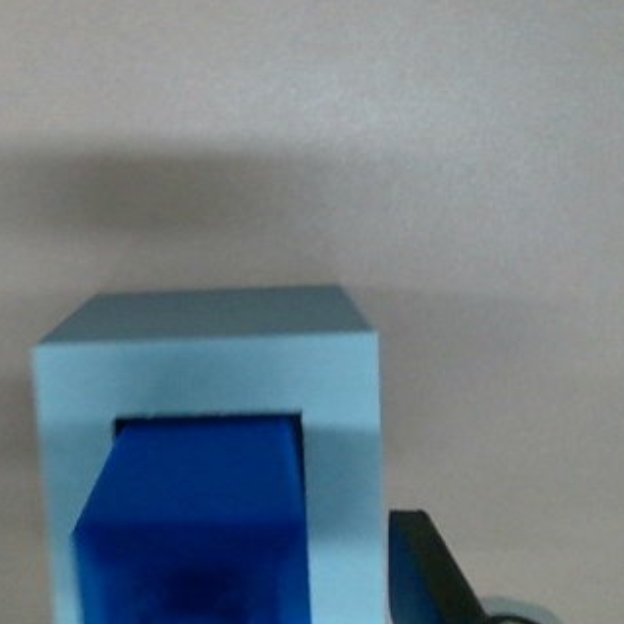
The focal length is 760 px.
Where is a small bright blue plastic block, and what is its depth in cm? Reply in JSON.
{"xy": [191, 532], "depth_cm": 14.0}
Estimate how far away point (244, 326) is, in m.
0.206
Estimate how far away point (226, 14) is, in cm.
26.4
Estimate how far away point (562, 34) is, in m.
0.260
